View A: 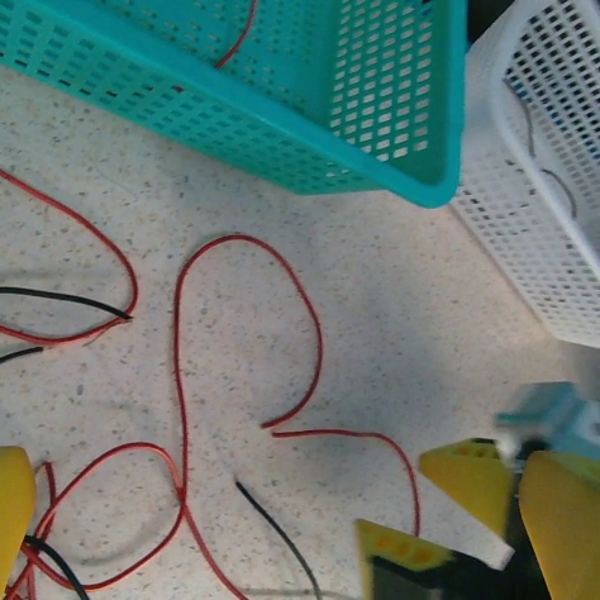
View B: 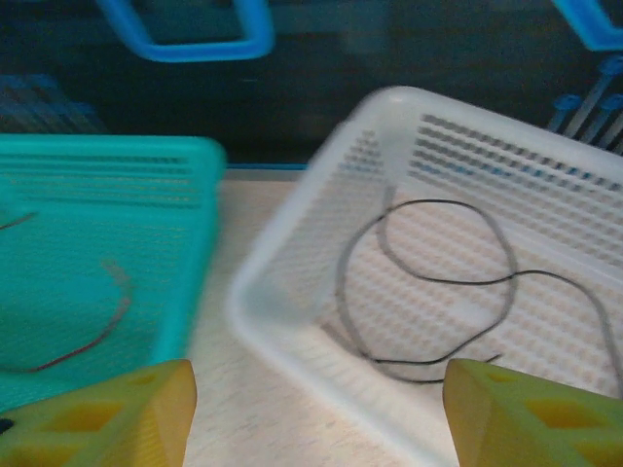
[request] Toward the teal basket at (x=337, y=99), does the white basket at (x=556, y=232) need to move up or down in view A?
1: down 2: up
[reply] 2: up
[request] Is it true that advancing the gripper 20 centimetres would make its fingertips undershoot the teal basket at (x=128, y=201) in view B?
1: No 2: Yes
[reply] 2: Yes
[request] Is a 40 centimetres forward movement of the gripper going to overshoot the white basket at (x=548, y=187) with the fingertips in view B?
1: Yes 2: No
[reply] 1: Yes
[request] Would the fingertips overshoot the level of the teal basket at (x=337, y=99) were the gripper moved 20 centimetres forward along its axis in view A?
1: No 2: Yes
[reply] 1: No
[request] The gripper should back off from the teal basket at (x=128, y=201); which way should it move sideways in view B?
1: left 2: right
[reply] 2: right
